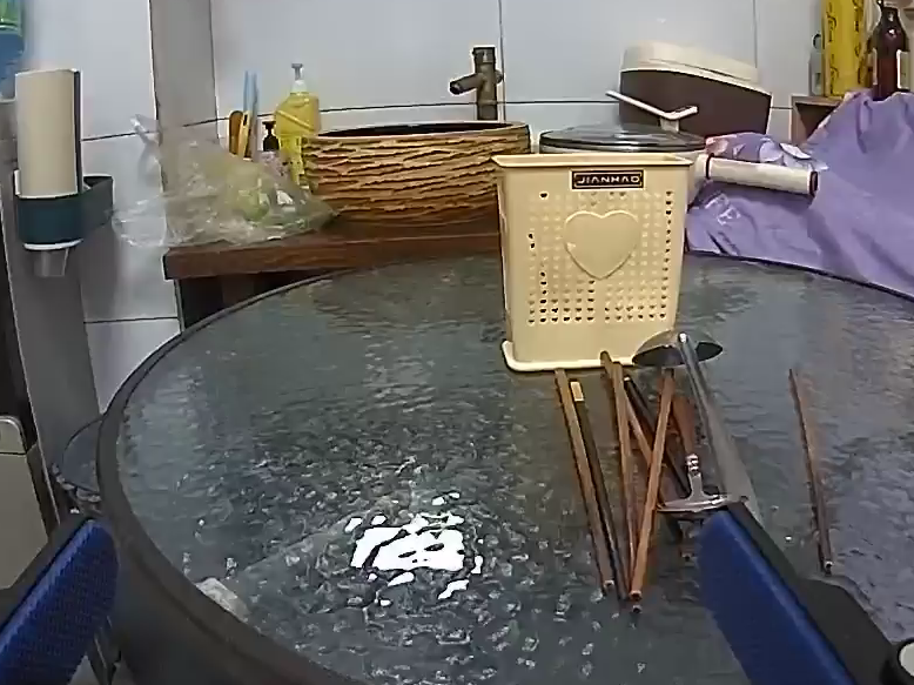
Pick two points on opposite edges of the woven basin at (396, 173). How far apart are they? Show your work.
Real size ≈ 14.9 cm
Opposite edges: (415, 125), (418, 223)
Apparent size = sqrt((418 - 415)^2 + (223 - 125)^2) = 98 px
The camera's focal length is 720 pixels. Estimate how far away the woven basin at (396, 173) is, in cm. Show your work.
Depth = focal length * real size / apparent size = 720 * 14.9 / 98 = 109.5 cm
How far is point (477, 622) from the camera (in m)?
0.285
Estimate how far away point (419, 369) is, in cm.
56.9
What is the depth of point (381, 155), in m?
1.055
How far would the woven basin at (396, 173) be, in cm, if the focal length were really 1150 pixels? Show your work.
Depth = focal length * real size / apparent size = 1150 * 14.9 / 98 = 174.8 cm
